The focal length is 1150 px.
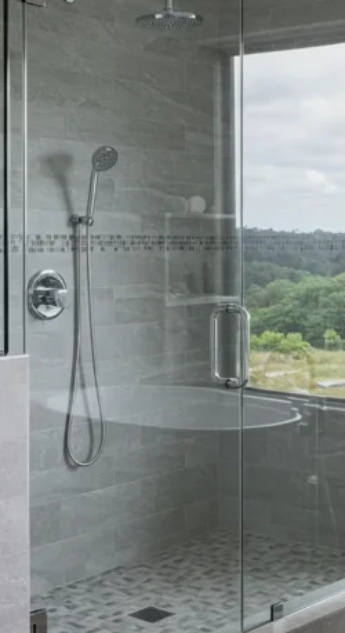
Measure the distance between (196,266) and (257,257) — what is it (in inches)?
11.6

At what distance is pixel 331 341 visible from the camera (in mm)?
4024

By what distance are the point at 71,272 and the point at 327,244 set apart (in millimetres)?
1264

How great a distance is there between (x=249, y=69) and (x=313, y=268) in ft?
2.47

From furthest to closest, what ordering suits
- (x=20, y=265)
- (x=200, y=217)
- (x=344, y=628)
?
(x=344, y=628), (x=200, y=217), (x=20, y=265)

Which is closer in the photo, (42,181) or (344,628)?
(42,181)

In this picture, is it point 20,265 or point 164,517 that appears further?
point 164,517

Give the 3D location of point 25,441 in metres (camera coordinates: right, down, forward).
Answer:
(-0.35, 0.30, 2.82)

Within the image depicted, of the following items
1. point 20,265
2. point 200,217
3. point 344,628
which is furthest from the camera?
point 344,628

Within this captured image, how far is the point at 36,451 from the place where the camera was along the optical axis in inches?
115

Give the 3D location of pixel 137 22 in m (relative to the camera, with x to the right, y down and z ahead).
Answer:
(-0.10, -0.80, 3.10)

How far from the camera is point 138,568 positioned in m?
3.44

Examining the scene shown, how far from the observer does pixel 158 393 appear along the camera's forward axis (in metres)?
3.28

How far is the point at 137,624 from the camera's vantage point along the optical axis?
337 centimetres

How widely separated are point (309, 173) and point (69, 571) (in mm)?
1543

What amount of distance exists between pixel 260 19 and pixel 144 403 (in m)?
1.26

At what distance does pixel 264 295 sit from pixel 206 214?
400 millimetres

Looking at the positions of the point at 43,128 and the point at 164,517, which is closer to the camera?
the point at 43,128

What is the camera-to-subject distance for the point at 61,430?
3008mm

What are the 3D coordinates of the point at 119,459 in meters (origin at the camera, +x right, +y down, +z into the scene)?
(-0.15, 0.39, 3.19)

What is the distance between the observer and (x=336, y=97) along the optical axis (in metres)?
3.96

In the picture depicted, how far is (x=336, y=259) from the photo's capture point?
402 centimetres

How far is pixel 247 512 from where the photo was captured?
367cm
